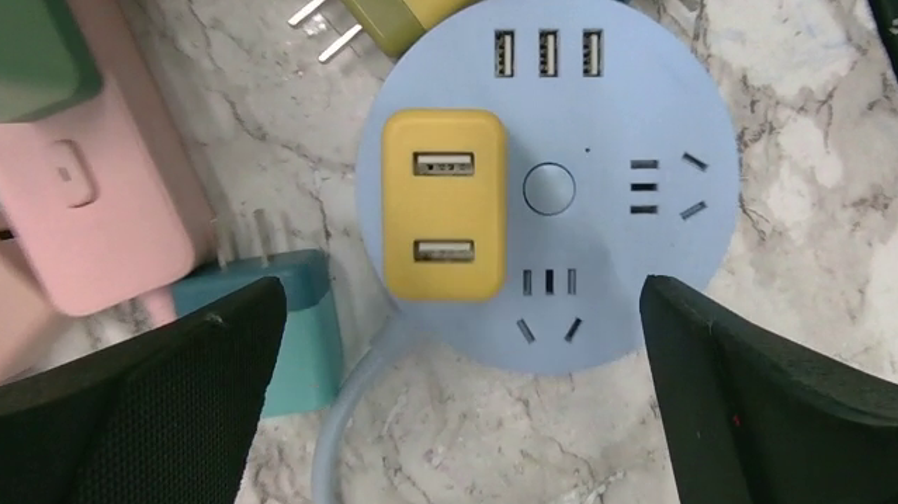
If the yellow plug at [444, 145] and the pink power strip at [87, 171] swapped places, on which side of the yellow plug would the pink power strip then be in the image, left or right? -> right
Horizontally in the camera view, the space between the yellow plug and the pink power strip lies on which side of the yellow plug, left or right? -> left
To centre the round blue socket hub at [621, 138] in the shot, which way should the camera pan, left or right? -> right
